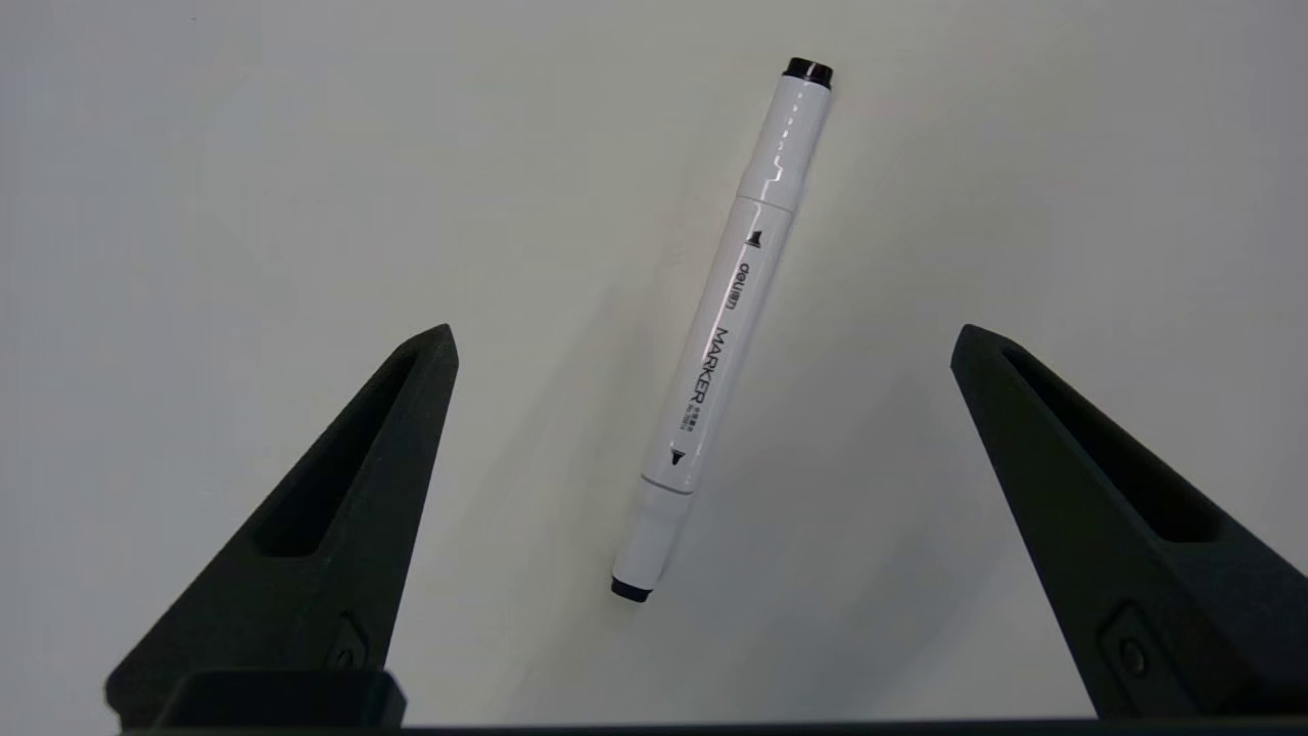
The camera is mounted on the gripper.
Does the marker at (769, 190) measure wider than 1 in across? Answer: no
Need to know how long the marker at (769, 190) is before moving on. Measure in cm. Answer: roughly 15.3 cm
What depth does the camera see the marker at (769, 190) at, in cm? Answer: roughly 16.9 cm
